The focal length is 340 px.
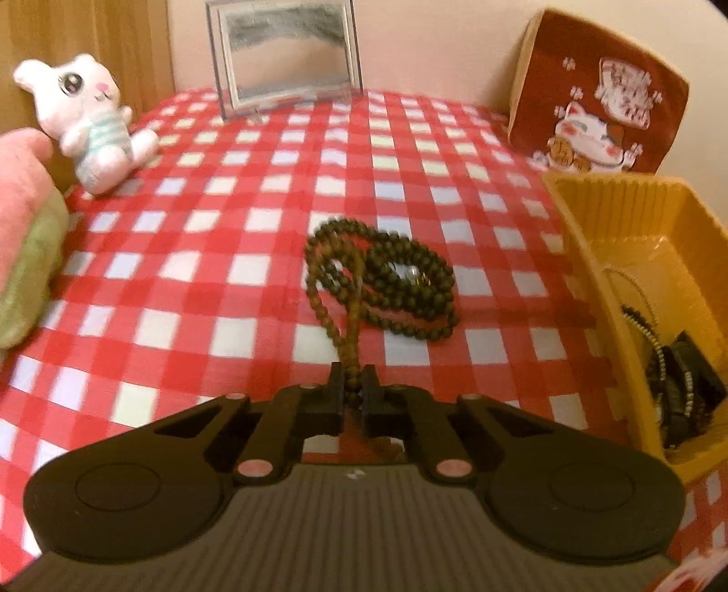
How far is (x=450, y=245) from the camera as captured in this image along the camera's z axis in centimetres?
26.3

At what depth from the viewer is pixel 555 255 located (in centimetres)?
26.8

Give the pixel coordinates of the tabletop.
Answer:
[191,283]

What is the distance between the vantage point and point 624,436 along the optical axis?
0.161 meters

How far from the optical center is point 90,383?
159 millimetres

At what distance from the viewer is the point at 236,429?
79 mm

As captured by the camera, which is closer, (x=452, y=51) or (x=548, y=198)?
(x=548, y=198)

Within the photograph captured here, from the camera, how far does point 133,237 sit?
0.795 ft

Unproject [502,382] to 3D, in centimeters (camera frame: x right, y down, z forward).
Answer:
(9.1, 5.9, 19.1)

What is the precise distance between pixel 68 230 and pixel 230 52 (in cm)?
28.5

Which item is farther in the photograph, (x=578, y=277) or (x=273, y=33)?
(x=273, y=33)

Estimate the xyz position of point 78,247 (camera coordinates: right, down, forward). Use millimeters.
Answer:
(-250, -36, 228)

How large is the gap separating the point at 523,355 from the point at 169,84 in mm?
661

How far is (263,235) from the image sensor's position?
25.2 cm

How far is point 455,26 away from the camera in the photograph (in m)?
0.409

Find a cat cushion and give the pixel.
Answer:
[596,96]

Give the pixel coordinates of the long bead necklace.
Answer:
(387, 287)

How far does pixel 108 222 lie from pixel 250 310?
0.615ft

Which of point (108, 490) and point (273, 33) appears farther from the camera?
point (273, 33)

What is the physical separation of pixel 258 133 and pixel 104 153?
19.0cm

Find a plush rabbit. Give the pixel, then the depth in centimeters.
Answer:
(91, 123), 21.8 centimeters
